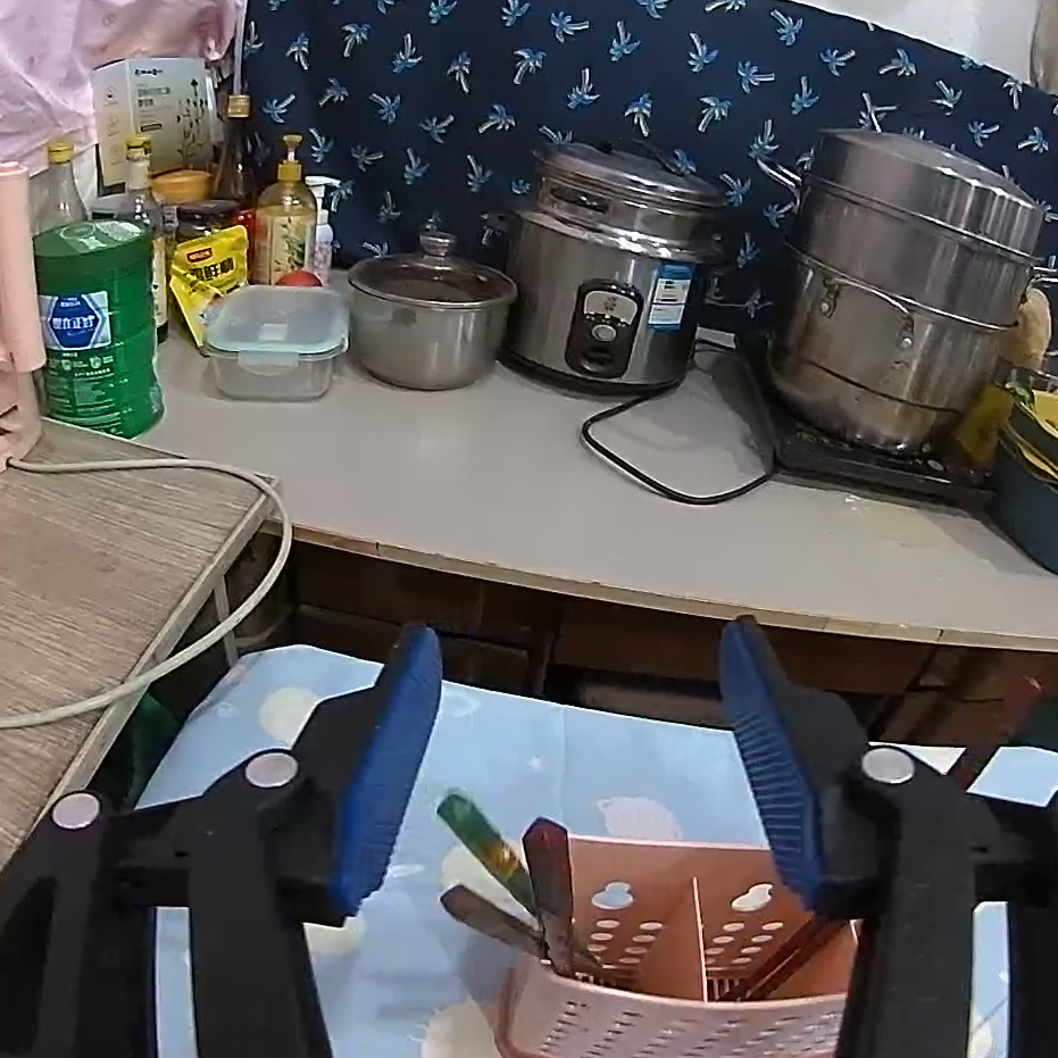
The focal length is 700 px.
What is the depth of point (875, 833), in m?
0.066
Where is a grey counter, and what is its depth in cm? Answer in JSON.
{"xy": [529, 496], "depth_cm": 60.7}
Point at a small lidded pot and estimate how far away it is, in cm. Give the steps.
Location: (427, 314)
Edges: (349, 312), (509, 312)
Size in pixels = 509 - 349 = 160 px
Real size ≈ 17.5 cm
Depth = focal length × real size / size in pixels = 700 × 17.5 / 160 = 76.6 cm
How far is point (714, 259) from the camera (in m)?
0.788
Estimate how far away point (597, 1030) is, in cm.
19.1
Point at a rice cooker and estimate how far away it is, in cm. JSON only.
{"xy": [608, 280], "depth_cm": 72.6}
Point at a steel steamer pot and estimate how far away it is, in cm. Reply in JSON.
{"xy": [904, 292], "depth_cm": 62.2}
